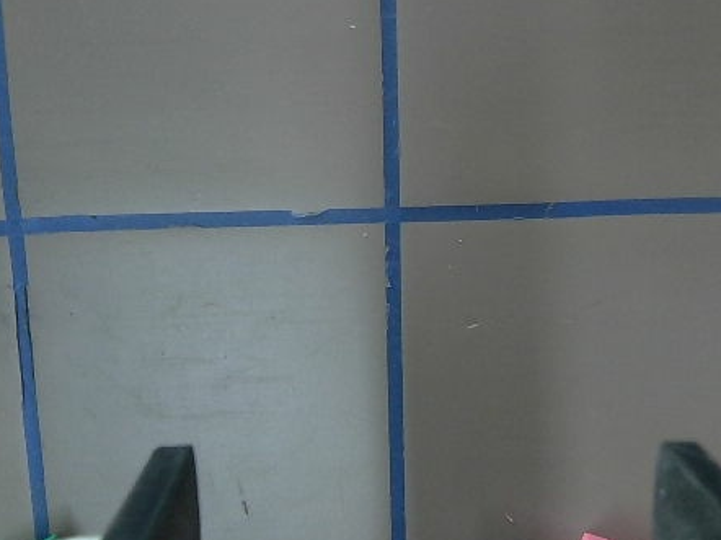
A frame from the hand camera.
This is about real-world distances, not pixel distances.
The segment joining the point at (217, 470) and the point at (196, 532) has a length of 37.3 cm.
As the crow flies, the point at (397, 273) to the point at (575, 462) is 17.3 cm.
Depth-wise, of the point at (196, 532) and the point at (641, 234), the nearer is the point at (196, 532).
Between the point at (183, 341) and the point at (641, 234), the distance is 29.9 cm.
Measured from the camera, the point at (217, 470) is 50.3 cm away.
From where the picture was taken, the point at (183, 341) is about 49.1 cm away.
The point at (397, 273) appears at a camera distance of 48.4 cm.
